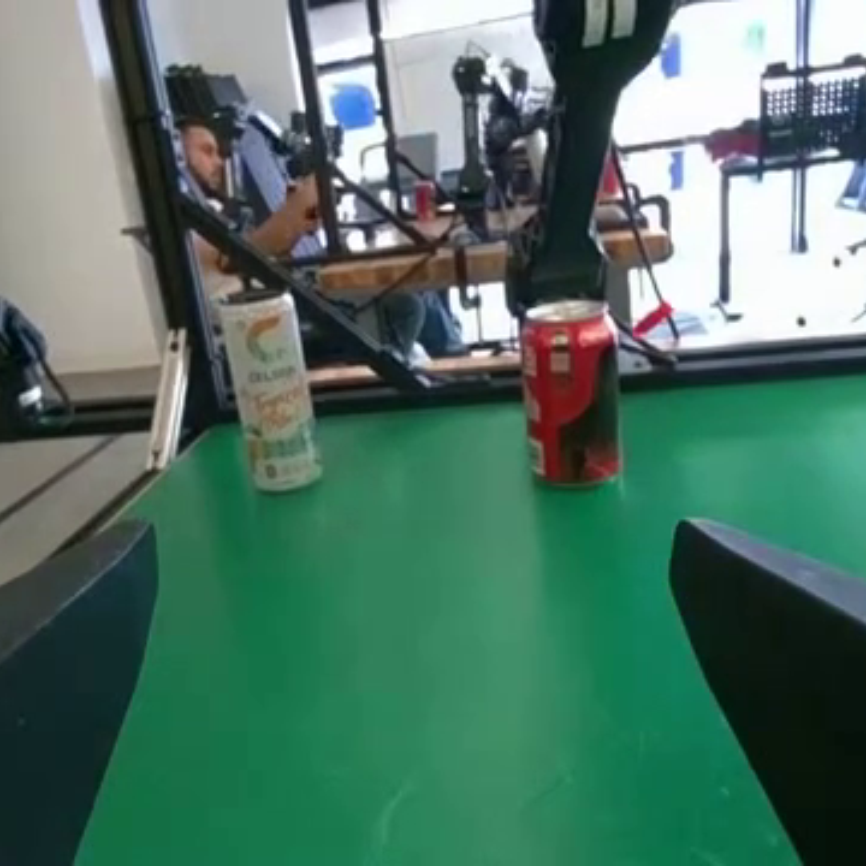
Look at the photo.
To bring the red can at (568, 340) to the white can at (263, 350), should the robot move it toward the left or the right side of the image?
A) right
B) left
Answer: B) left
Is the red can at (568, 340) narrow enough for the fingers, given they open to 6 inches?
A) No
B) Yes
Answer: B) Yes
